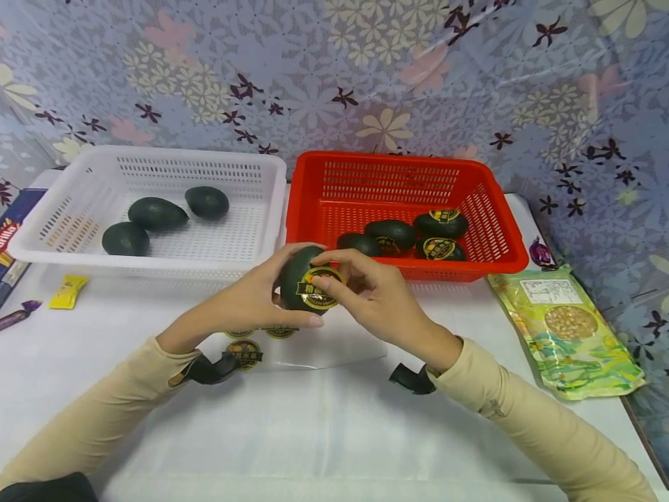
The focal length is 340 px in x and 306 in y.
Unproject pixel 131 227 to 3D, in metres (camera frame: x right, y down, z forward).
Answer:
(-0.323, -0.042, 0.530)

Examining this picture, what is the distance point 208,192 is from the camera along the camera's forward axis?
0.58 metres

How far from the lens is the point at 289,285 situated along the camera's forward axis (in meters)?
0.37

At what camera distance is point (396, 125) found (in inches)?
22.71

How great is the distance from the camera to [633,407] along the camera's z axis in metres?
0.49

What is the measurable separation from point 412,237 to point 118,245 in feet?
1.54

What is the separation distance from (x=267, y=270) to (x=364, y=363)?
0.715 ft

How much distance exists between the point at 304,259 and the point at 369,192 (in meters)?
0.41

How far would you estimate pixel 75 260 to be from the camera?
0.52 metres

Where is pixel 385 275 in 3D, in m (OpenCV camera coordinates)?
(0.049, 0.026, 0.324)

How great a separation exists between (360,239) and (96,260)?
422mm

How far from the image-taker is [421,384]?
1.217 ft

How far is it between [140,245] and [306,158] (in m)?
0.31

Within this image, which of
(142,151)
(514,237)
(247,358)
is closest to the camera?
(247,358)

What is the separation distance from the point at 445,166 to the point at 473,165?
0.154 feet

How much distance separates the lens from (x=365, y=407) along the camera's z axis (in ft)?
1.45

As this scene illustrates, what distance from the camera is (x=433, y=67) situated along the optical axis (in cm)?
49.4

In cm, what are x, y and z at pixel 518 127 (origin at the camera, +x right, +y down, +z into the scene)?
(32.6, -24.3, 60.4)

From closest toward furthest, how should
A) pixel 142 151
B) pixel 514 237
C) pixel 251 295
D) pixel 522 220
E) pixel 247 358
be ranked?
pixel 251 295
pixel 247 358
pixel 514 237
pixel 142 151
pixel 522 220

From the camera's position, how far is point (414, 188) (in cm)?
73.6

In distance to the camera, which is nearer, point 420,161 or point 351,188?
point 420,161

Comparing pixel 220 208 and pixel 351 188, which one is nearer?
pixel 220 208
